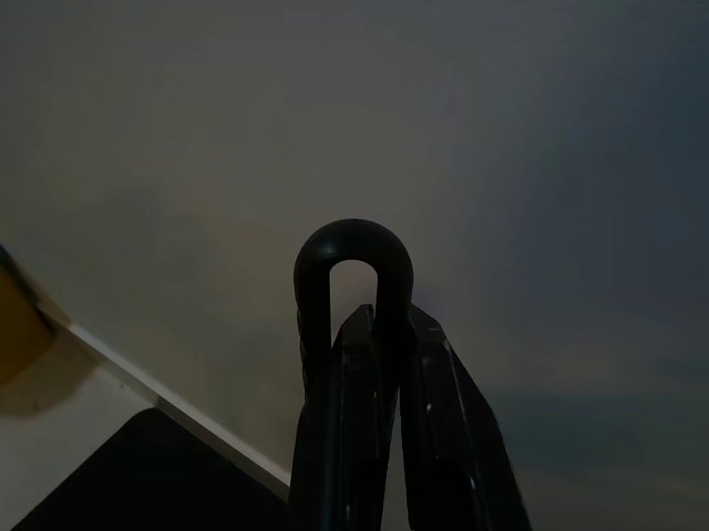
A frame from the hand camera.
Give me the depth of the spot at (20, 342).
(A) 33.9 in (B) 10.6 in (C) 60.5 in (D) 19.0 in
(A) 33.9 in
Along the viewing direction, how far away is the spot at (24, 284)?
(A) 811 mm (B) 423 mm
(A) 811 mm
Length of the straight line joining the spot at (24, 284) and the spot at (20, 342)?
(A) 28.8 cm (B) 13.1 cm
(B) 13.1 cm
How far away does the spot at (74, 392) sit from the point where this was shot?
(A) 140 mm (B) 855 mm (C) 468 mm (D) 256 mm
(B) 855 mm
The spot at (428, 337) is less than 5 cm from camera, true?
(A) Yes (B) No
(B) No
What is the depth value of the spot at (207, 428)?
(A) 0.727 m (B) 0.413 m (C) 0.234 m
(A) 0.727 m
